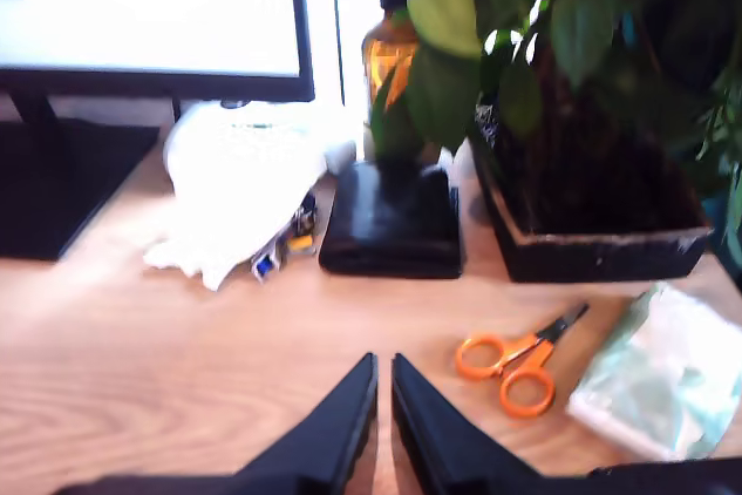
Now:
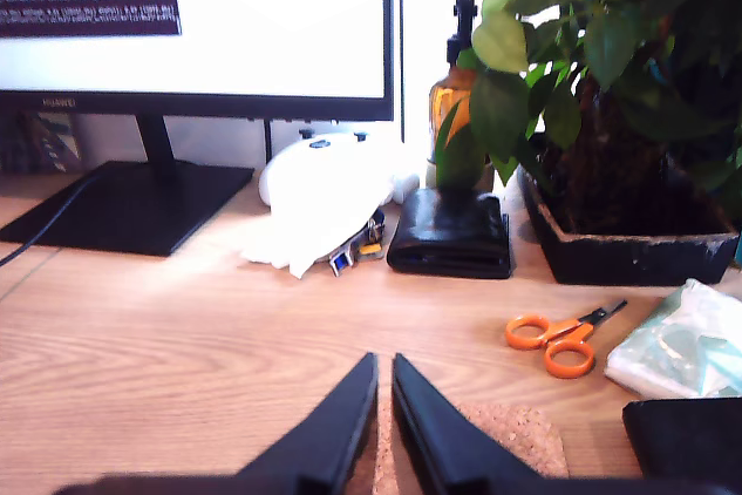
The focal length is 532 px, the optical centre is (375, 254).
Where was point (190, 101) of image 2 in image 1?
[53, 74]
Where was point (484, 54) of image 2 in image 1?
[424, 23]
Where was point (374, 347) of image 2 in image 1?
[306, 384]
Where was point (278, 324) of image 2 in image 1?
[191, 358]
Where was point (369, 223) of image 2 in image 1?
[298, 213]
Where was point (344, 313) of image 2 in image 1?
[270, 338]
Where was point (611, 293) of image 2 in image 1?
[572, 294]
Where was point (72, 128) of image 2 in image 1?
out of view
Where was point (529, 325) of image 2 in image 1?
[482, 345]
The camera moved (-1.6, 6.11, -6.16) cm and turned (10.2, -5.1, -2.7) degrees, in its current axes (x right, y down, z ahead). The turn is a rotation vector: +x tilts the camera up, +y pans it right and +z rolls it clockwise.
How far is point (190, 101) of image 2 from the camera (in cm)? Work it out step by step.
Same point in image 1: (53, 74)
Lens distortion: small
Corrected for the turn = (53, 74) rotated by (-10.2, 5.1, 2.7) degrees = (132, 168)
Shift in y = 168 - 101 = 67 px
Pixels from centre = 168 - 254 = -86 px
Depth = (focal length · move down - pixels from centre · move ahead) / shift = (532 · 6.11 - (-86) · (-6.16)) / 67 = (3250.52 - 529.76) / 67 = 2720.76 / 67 = 40.6 cm
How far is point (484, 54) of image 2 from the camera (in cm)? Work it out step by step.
Same point in image 1: (424, 23)
Lens distortion: small
Corrected for the turn = (424, 23) rotated by (-10.2, 5.1, 2.7) degrees = (476, 130)
Shift in y = 130 - 54 = 76 px
Pixels from centre = 130 - 254 = -124 px
Depth = (focal length · move down - pixels from centre · move ahead) / shift = (532 · 6.11 - (-124) · (-6.16)) / 76 = (3250.52 - 763.84) / 76 = 2486.68 / 76 = 32.7 cm
